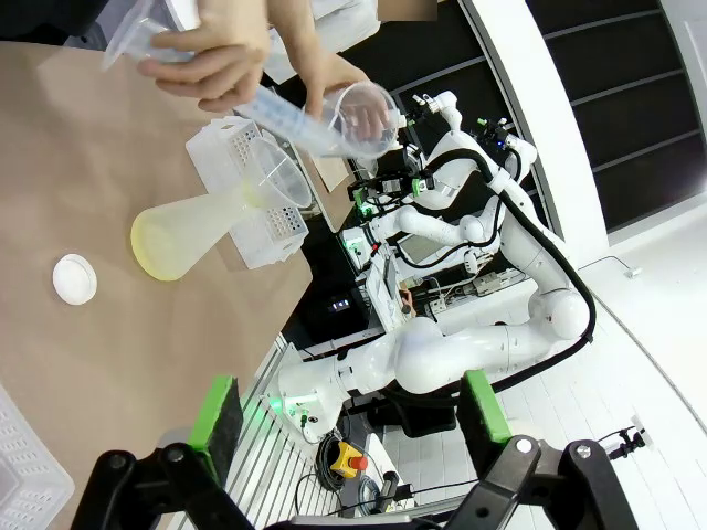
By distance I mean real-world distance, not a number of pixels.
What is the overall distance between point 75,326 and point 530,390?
3527mm

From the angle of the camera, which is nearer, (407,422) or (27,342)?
(27,342)

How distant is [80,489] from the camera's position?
26.2cm

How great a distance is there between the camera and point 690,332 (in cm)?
259.0

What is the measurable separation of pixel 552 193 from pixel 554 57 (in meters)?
1.742

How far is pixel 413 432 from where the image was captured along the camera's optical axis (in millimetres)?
2673

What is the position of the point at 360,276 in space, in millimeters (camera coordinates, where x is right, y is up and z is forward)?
(49, -23, 2104)

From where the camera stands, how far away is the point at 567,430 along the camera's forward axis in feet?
8.482

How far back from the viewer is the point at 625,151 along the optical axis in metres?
4.221

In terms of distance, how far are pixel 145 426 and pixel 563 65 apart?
17.633 feet

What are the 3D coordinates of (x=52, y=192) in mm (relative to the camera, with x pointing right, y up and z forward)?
(-333, 89, 350)

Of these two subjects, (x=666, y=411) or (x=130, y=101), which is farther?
(x=666, y=411)

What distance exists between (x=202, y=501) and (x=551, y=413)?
3.378m

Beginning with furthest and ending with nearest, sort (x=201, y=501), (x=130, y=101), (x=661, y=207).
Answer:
1. (x=661, y=207)
2. (x=130, y=101)
3. (x=201, y=501)

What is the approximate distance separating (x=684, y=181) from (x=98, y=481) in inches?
254.69

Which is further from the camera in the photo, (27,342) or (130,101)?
(130,101)

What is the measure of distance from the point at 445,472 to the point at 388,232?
2043mm

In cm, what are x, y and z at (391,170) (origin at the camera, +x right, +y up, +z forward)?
(7.4, 18.6, 71.2)

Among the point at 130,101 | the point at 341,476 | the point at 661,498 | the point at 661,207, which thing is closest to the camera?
the point at 130,101

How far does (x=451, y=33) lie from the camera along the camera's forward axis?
430.0cm

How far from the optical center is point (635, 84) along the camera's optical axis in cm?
386.8

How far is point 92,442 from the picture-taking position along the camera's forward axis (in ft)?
0.988

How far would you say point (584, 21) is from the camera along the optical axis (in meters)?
3.716
